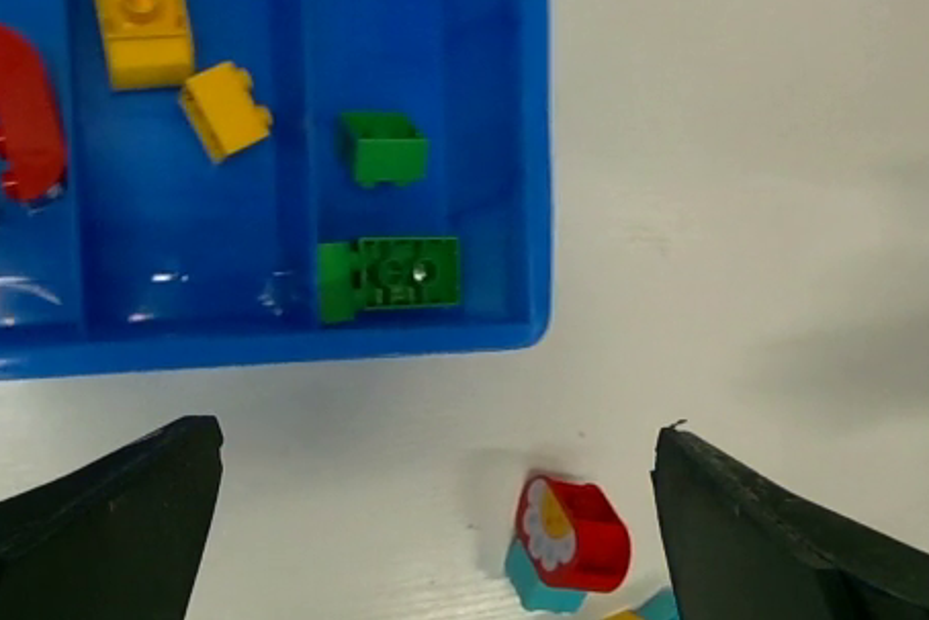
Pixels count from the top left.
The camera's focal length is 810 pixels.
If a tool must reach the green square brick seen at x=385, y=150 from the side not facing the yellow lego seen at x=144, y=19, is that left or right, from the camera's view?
right
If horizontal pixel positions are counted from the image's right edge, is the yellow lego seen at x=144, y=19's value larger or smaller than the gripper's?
larger
